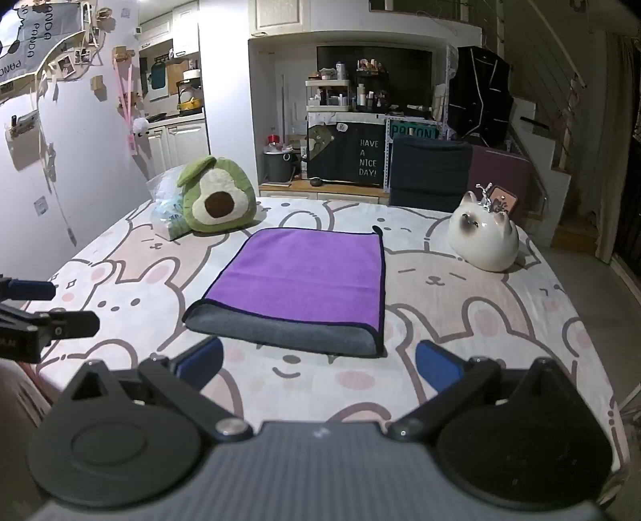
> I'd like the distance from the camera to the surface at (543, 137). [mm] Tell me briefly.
In camera coordinates, the surface at (543, 137) has a depth of 1608 mm.
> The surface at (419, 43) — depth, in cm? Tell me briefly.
The depth of the surface at (419, 43) is 166.1 cm.
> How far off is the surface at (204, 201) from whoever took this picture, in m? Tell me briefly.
The camera sees the surface at (204, 201) at a depth of 0.638 m.
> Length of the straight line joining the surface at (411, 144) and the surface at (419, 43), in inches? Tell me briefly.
Measured in 3D, the distance from the surface at (411, 144) to the surface at (419, 43) is 50.7 in.
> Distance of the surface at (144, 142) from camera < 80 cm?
no
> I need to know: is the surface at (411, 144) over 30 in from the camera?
yes
